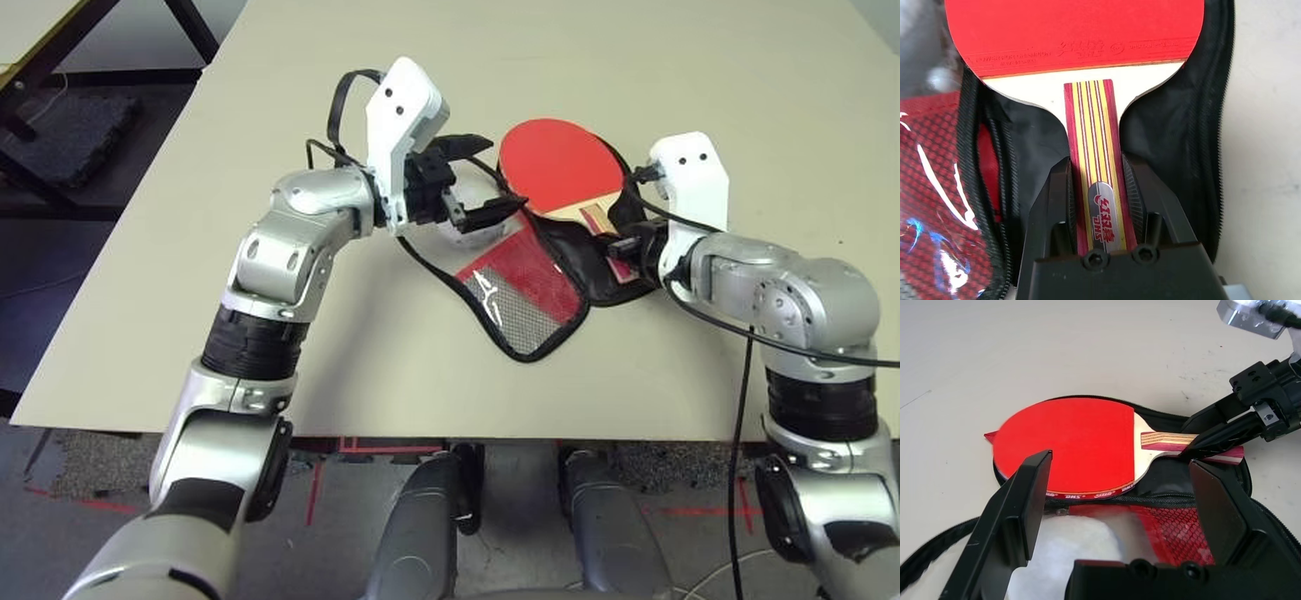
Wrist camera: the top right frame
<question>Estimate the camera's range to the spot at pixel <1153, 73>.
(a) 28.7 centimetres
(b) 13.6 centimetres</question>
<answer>(b)</answer>
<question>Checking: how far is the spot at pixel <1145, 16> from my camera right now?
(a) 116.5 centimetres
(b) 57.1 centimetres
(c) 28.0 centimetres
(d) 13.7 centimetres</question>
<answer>(d)</answer>
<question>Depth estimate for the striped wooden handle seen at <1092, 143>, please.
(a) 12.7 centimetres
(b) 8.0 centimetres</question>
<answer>(a)</answer>
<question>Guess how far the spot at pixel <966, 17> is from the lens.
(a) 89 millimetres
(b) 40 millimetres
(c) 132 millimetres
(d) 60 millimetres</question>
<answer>(c)</answer>
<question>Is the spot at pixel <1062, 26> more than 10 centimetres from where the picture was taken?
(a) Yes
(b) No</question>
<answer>(a)</answer>
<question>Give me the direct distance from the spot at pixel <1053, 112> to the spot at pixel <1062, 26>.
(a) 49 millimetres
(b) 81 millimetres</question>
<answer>(a)</answer>
